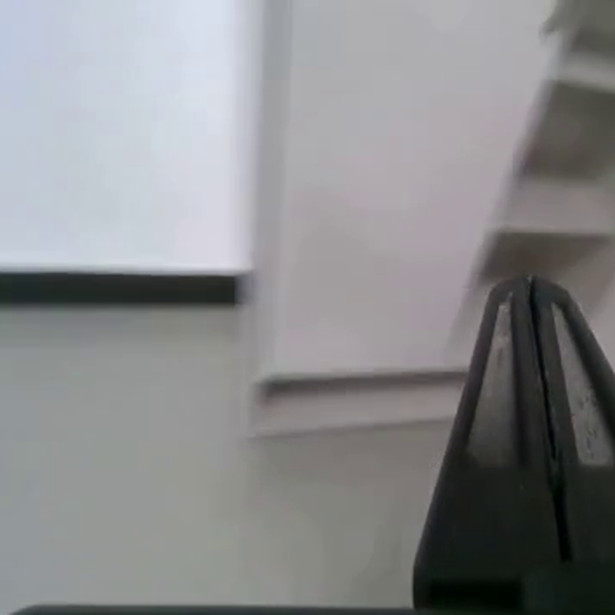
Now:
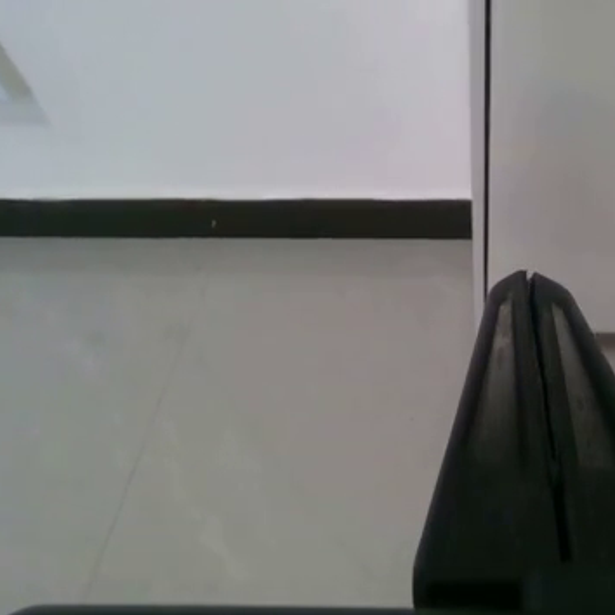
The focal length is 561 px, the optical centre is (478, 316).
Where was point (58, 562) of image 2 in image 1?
out of view
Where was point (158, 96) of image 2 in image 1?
out of view
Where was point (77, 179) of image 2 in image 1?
out of view
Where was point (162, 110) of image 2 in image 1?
out of view
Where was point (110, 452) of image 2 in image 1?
out of view
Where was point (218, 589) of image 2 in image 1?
out of view
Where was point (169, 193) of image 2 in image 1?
out of view
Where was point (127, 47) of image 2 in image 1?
out of view
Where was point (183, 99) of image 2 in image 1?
out of view
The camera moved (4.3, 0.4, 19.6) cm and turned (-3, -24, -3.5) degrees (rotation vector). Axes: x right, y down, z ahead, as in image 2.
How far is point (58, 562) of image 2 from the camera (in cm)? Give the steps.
Match in image 1: out of view, so can't triangulate
Depth by eye ≈ 56.9 cm
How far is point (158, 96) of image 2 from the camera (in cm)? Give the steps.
Match in image 1: out of view, so can't triangulate
Depth by eye ≈ 65.7 cm
